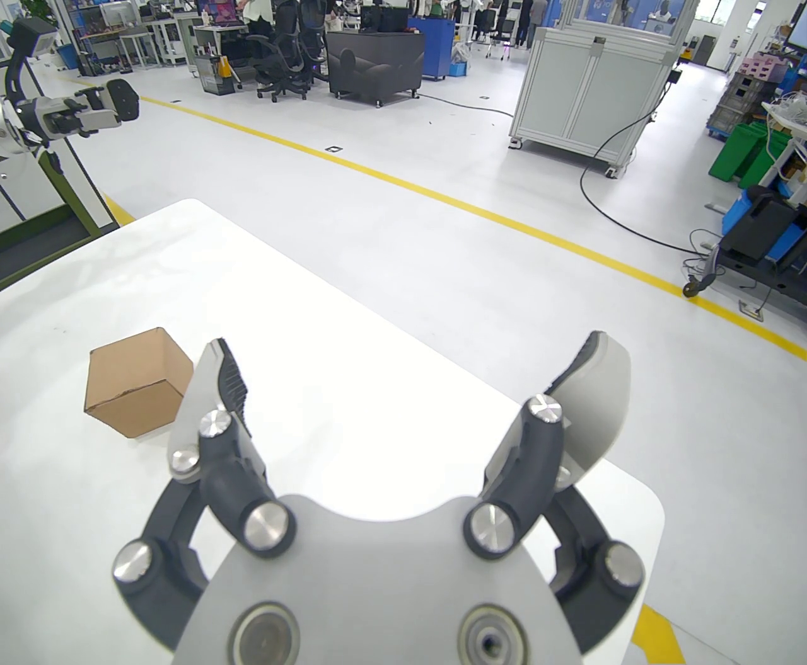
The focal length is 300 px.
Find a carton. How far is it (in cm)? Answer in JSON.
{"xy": [135, 390], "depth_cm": 30.0}
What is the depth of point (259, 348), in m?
0.432
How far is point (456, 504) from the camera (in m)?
0.063
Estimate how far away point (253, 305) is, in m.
0.485
